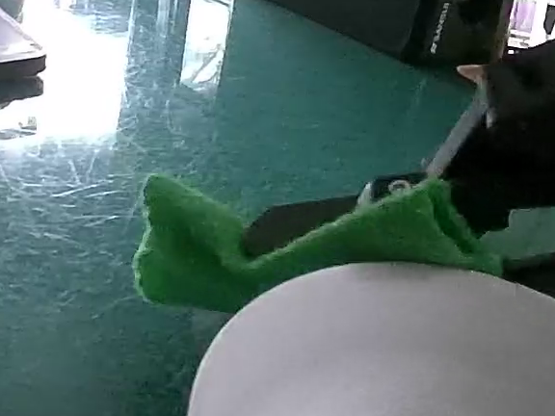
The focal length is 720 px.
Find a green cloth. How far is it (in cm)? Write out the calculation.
Position in the image: (190, 261)
Opposite edges: (142, 242), (486, 248)
Apparent span = √((486 − 142)² + (248 − 242)²) = 344 px
Actual span ≈ 8.4 cm
Distance from the camera = focal length × actual span / apparent span = 720 × 8.4 / 344 = 17.6 cm
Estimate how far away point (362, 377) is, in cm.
15.1
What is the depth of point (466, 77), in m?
0.507
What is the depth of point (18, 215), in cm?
23.8
